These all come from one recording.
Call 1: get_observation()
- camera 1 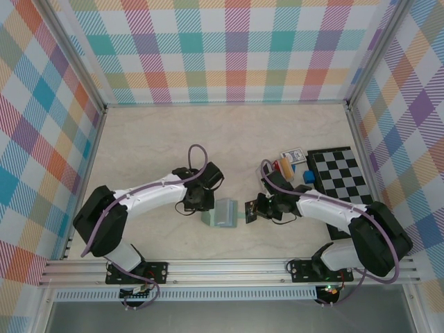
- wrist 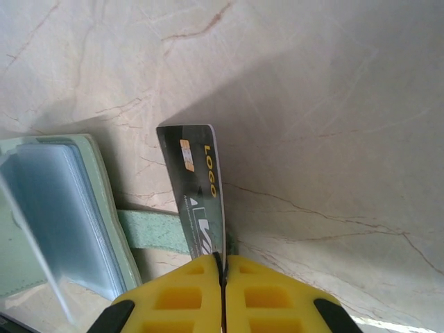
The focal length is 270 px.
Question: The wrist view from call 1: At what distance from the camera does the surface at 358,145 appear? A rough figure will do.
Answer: Approximately 0.08 m.

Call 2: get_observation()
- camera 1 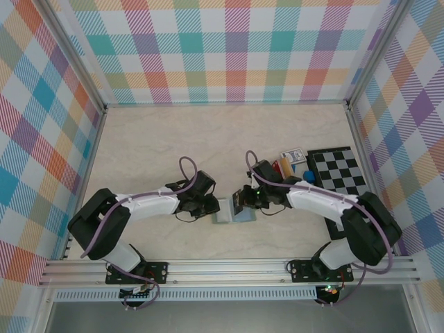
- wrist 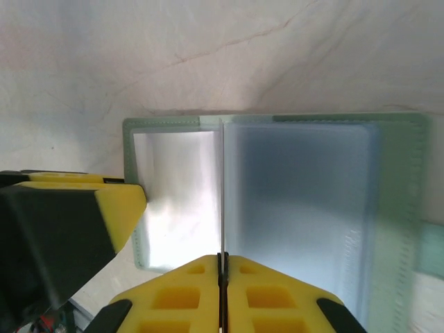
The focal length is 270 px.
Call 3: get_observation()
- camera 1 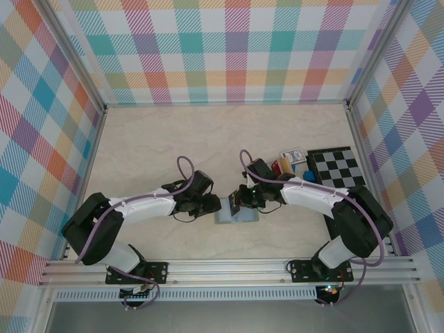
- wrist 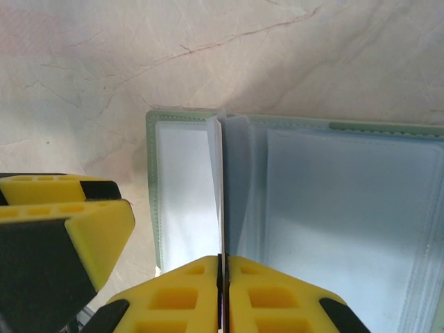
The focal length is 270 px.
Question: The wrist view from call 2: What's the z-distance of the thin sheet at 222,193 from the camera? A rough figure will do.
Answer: Its depth is about 0.15 m.

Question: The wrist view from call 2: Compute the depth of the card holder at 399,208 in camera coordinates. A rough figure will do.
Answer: I'd estimate 0.11 m.

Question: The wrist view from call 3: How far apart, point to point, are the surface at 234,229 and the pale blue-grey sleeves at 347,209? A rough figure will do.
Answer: Approximately 0.05 m.

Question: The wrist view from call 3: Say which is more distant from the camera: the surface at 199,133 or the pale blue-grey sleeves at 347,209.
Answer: The surface at 199,133 is further away.

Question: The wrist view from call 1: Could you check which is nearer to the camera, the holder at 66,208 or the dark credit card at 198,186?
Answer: The dark credit card is the nearer one.

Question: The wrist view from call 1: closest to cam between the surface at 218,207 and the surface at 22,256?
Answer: It's the surface at 218,207.

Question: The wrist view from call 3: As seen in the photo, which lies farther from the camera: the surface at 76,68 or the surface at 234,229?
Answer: The more distant is the surface at 76,68.

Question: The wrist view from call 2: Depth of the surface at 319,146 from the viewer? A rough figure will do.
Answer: Roughly 0.12 m.

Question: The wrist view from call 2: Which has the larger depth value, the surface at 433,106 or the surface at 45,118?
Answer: The surface at 45,118 is farther.

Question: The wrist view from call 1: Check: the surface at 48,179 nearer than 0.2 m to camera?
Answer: yes

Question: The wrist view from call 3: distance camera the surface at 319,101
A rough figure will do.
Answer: Somewhere near 0.11 m.

